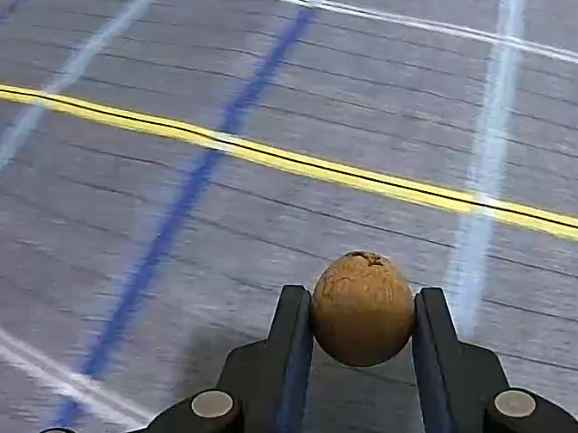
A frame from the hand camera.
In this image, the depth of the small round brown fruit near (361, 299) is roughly 4.3 inches.
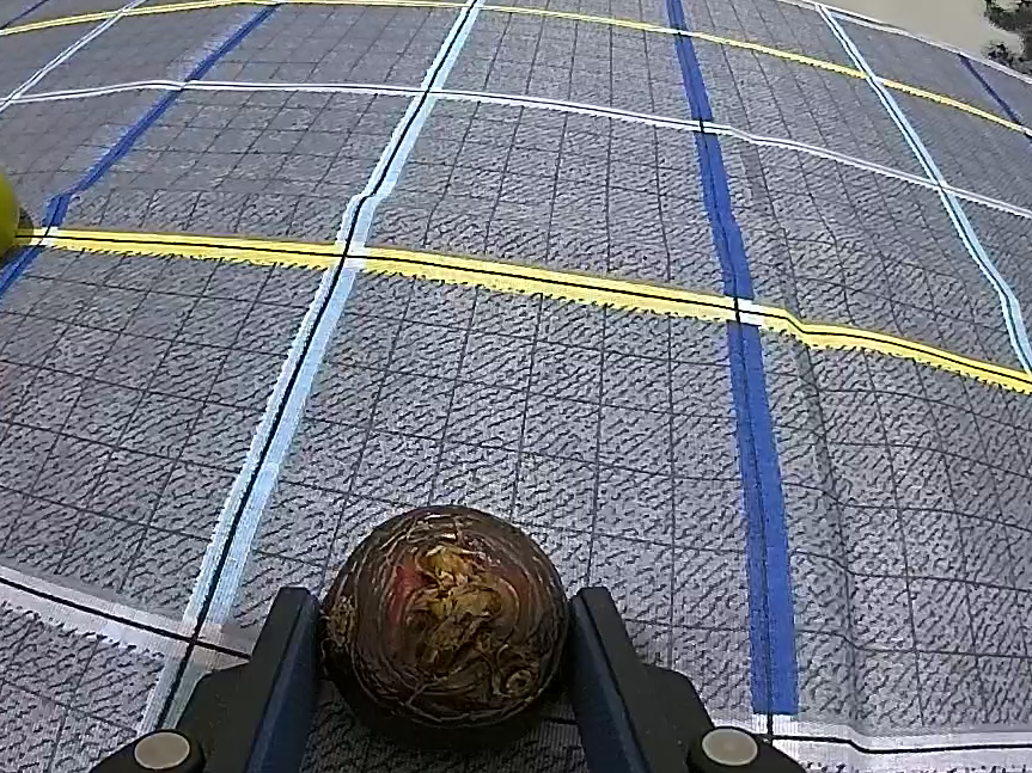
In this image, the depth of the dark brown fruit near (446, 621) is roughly 4.0 inches.
